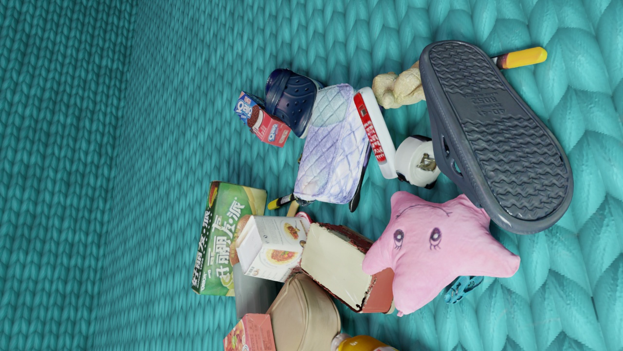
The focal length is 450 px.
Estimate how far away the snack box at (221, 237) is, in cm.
96.6
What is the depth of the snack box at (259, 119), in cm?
101.5
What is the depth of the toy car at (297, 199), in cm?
82.6
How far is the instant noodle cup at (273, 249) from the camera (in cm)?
78.0
